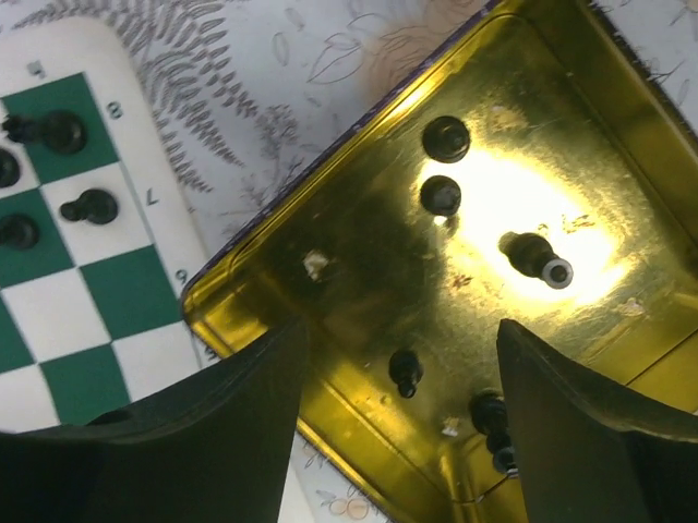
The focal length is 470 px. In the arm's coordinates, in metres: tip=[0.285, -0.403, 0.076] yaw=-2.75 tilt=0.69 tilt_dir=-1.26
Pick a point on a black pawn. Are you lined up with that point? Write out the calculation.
Black pawn: pixel (95, 209)
Where the gripper would land if it went straight down: (397, 282)
Error right in the picture ≈ -0.127 m
Error up in the picture ≈ 0.033 m
Picture right, in the arm's axes = (cos(yaw), sin(yaw)) = (cos(-2.75), sin(-2.75)) = (-0.924, -0.382)
Picture up, in the arm's axes = (-sin(yaw), cos(yaw)) = (0.382, -0.924)
Move = error right · picture right + error up · picture up = -0.127 · (-0.924, -0.382) + 0.033 · (0.382, -0.924) = (0.130, 0.018) m
Target = tip + move = (0.285, -0.403) + (0.130, 0.018) = (0.415, -0.385) m
Distance to move = √(0.130² + 0.018²) = 0.131 m
Lined up (within 0.02 m)? 0.131 ≥ 0.02, so no
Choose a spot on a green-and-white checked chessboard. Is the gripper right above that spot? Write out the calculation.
Green-and-white checked chessboard: pixel (70, 340)
Where the gripper would land if it went straight down: (397, 282)
Error right in the picture ≈ -0.151 m
Error up in the picture ≈ -0.027 m
Picture right, in the arm's axes = (cos(yaw), sin(yaw)) = (cos(-2.75), sin(-2.75)) = (-0.924, -0.382)
Picture up, in the arm's axes = (-sin(yaw), cos(yaw)) = (0.382, -0.924)
Move = error right · picture right + error up · picture up = -0.151 · (-0.924, -0.382) + (-0.027) · (0.382, -0.924) = (0.129, 0.083) m
Target = tip + move = (0.285, -0.403) + (0.129, 0.083) = (0.414, -0.320) m
Distance to move = √(0.129² + 0.083²) = 0.153 m
Lined up (within 0.02 m)? 0.153 ≥ 0.02, so no
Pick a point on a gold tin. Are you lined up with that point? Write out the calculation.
Gold tin: pixel (587, 168)
Where the gripper would land if it went straight down: (397, 282)
Error right in the picture ≈ 0.082 m
Error up in the picture ≈ 0.050 m
Picture right, in the arm's axes = (cos(yaw), sin(yaw)) = (cos(-2.75), sin(-2.75)) = (-0.924, -0.382)
Picture up, in the arm's axes = (-sin(yaw), cos(yaw)) = (0.382, -0.924)
Move = error right · picture right + error up · picture up = 0.082 · (-0.924, -0.382) + 0.050 · (0.382, -0.924) = (-0.057, -0.078) m
Target = tip + move = (0.285, -0.403) + (-0.057, -0.078) = (0.228, -0.481) m
Distance to move = √((-0.057)² + (-0.078)²) = 0.097 m
Lined up (within 0.02 m)? 0.097 ≥ 0.02, so no
